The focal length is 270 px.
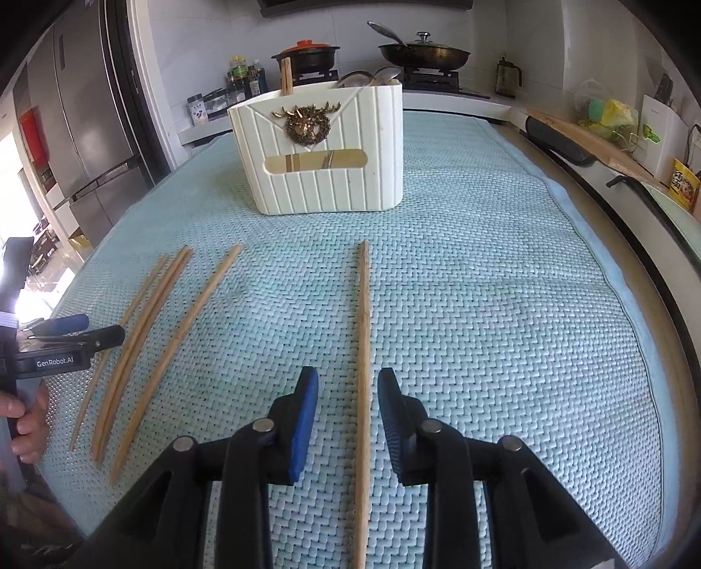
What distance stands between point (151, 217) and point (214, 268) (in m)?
0.252

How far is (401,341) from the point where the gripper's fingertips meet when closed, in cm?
4.9

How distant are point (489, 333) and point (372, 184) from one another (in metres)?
0.163

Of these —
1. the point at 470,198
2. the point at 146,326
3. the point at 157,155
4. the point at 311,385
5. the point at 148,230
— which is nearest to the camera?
the point at 311,385

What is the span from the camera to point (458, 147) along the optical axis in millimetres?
380

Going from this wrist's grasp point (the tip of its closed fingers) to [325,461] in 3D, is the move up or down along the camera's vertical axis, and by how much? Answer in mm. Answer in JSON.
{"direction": "down", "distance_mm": 45}

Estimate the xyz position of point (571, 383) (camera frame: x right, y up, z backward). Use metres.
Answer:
(0.147, -0.053, -0.125)

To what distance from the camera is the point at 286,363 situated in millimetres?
161

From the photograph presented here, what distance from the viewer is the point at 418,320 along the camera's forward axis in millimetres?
172

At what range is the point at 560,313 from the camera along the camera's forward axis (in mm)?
158

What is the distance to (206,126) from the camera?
2.078ft

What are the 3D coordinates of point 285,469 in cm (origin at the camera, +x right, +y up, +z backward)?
(-1.7, -4.7, -6.4)

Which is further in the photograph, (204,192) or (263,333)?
(204,192)

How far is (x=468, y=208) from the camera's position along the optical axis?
25.1 cm

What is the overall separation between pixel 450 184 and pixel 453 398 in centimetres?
25.9

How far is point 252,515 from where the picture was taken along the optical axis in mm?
43

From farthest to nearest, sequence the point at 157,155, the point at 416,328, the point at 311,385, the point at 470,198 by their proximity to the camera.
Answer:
1. the point at 157,155
2. the point at 470,198
3. the point at 416,328
4. the point at 311,385

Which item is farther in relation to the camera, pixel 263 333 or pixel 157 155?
pixel 157 155

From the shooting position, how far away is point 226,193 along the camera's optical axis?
33.6 centimetres

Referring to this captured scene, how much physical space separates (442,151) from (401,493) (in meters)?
0.446

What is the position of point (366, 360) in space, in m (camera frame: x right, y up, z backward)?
(0.011, -0.033, -0.155)

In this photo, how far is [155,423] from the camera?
13.4cm

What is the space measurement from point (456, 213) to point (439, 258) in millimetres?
72

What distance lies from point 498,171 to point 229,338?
372 millimetres

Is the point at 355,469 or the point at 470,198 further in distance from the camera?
the point at 470,198

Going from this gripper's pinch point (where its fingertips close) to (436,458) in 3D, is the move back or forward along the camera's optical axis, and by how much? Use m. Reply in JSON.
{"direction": "back", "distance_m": 0.066}

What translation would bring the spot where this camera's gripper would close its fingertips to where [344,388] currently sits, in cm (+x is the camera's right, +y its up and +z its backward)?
(-0.2, -1.2, -1.8)
